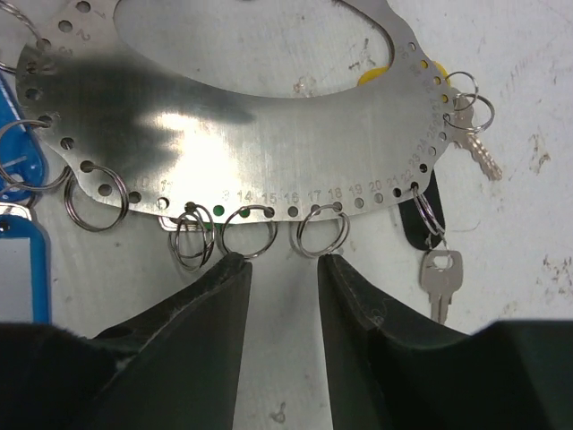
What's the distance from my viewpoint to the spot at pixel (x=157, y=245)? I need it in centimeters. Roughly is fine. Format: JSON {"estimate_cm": 14}
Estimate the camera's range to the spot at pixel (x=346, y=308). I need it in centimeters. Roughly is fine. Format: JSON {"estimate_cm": 9}
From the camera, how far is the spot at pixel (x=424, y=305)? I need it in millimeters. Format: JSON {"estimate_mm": 181}
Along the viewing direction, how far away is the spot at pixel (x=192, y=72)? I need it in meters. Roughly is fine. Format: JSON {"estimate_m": 0.15}
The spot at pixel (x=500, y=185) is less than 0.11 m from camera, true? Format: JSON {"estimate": false}
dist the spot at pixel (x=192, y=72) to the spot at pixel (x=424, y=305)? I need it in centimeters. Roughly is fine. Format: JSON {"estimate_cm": 14}
